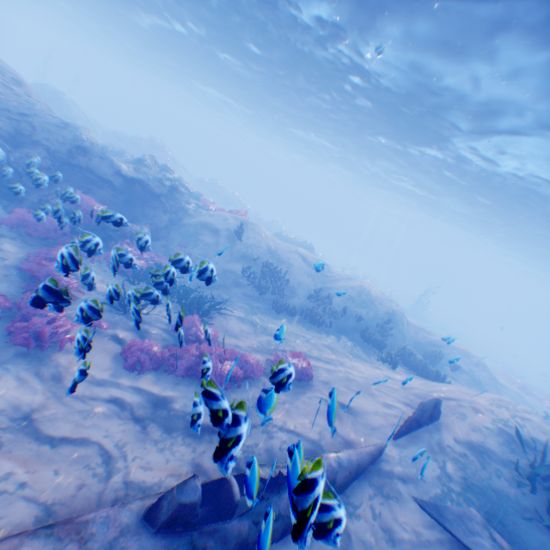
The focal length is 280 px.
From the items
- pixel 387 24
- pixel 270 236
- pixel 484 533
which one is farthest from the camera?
pixel 270 236

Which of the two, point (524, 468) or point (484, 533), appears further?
point (524, 468)

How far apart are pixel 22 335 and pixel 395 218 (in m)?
75.1

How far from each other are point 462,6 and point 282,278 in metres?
12.3

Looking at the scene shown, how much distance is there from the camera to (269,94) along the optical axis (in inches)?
971

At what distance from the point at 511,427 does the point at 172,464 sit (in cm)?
917

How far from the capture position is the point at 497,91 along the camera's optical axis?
10.6 metres

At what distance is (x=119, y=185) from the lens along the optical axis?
12875 mm

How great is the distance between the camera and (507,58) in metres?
8.92

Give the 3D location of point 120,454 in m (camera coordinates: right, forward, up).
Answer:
(-3.06, 5.46, -3.56)

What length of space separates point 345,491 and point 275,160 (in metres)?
82.1

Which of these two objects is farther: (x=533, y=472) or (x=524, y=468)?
(x=524, y=468)

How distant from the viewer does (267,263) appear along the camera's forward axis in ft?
51.9

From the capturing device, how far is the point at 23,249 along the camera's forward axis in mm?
8695

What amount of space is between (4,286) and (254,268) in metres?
10.3

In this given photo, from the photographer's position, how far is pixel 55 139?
36.7 ft

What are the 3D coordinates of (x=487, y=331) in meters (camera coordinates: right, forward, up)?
(42.97, 55.56, -11.37)

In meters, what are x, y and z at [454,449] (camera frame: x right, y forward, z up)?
(4.59, 7.04, -4.46)

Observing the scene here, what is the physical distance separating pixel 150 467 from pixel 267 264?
38.1 ft

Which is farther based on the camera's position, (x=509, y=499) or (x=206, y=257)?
(x=206, y=257)

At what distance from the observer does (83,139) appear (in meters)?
12.0

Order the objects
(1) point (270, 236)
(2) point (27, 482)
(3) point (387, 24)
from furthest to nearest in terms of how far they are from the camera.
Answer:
(1) point (270, 236) > (3) point (387, 24) > (2) point (27, 482)

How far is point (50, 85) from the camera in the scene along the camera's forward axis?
2552cm
